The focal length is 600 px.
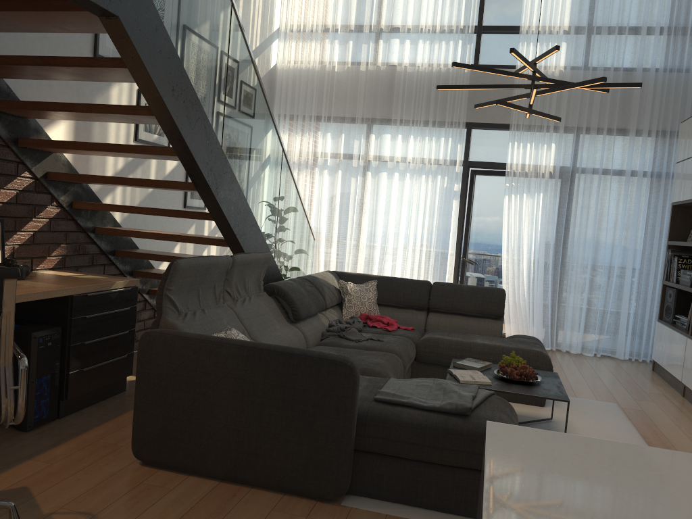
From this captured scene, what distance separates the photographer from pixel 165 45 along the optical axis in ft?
9.37

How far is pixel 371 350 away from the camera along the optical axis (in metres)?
4.01

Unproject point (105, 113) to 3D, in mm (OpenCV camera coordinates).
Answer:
(-1260, -765, 3134)

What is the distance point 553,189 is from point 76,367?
16.7 ft

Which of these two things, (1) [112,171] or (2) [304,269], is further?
(2) [304,269]

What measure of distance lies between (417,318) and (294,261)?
46.5 inches

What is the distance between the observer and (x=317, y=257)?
23.7ft

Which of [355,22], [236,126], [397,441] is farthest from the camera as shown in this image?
[355,22]

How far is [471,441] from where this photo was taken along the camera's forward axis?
255 cm

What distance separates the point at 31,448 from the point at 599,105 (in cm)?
613

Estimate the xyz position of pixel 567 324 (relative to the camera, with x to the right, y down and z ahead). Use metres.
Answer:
(2.42, 0.70, 6.54)

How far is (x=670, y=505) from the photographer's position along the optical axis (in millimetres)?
915

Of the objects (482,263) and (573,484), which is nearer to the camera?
(573,484)

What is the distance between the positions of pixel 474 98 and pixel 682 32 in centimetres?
220

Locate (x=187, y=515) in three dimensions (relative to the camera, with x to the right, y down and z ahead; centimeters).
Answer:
(-64, 104, 242)

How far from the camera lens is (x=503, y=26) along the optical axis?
22.3 ft

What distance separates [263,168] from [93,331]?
63.3 inches

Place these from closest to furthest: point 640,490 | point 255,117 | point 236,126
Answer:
1. point 640,490
2. point 236,126
3. point 255,117

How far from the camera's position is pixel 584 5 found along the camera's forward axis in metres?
6.32

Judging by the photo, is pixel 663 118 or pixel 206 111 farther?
pixel 663 118

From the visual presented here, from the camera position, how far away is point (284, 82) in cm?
717

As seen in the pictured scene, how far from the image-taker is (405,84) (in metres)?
7.00

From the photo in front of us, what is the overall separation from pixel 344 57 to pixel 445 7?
1.27m
